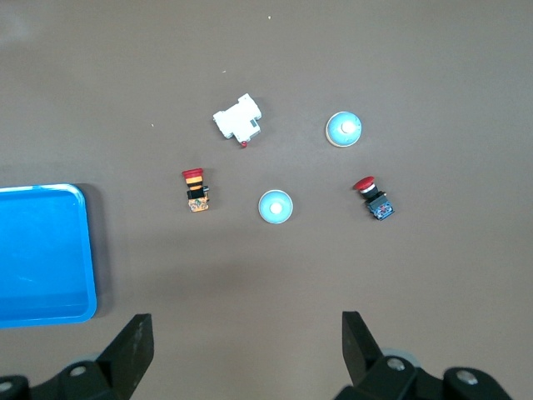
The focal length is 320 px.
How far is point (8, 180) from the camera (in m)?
0.612
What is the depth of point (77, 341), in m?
0.638
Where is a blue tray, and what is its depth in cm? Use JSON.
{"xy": [47, 278], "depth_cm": 62.6}
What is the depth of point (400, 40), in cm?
58.6
